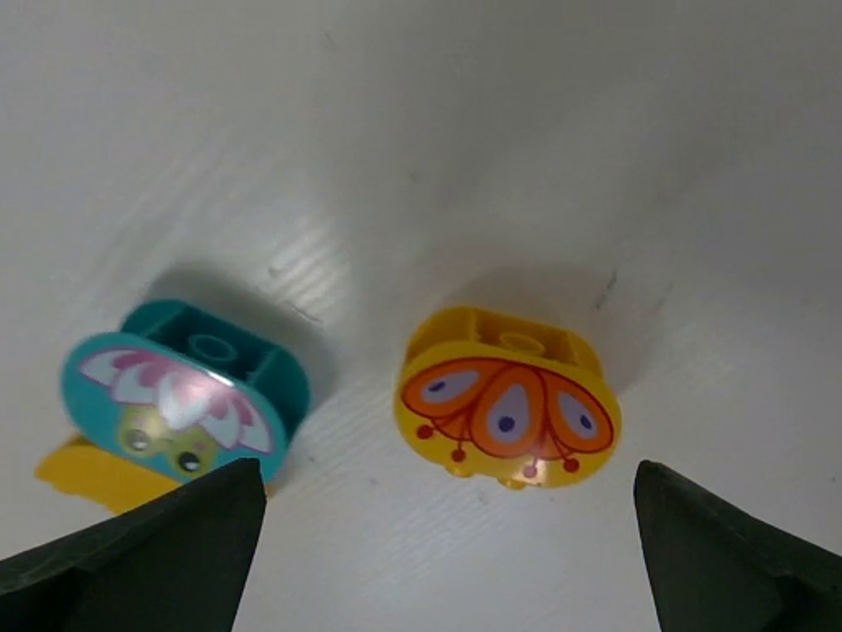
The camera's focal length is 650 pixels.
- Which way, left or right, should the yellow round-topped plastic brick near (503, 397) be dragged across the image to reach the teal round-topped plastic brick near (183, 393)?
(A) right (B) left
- (B) left
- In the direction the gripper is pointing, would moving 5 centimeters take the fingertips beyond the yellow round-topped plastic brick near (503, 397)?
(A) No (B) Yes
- (B) Yes
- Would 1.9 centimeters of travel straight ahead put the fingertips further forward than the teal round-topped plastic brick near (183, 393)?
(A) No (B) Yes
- (A) No
